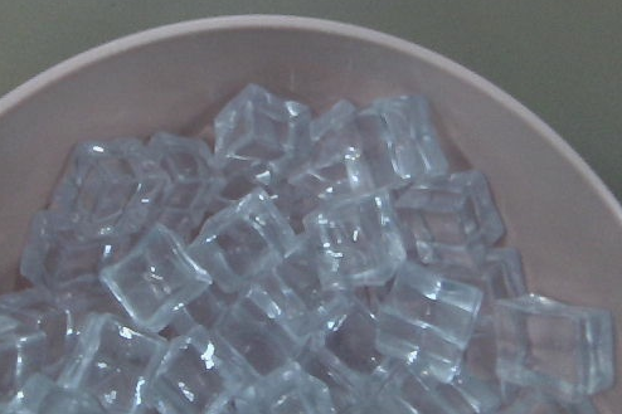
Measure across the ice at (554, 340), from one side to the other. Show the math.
Actual span: about 2.5 cm
Edges: (554, 301), (554, 394)
Span in the image = 394 - 301 = 93 px
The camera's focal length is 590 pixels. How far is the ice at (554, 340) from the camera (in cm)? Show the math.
Distance = focal length * actual span / span in the image = 590 * 2.5 / 93 = 15.9 cm
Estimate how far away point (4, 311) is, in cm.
16.0
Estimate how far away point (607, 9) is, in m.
0.284
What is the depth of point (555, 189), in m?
0.159
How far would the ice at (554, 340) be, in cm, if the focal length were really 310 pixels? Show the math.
Distance = focal length * actual span / span in the image = 310 * 2.5 / 93 = 8.3 cm
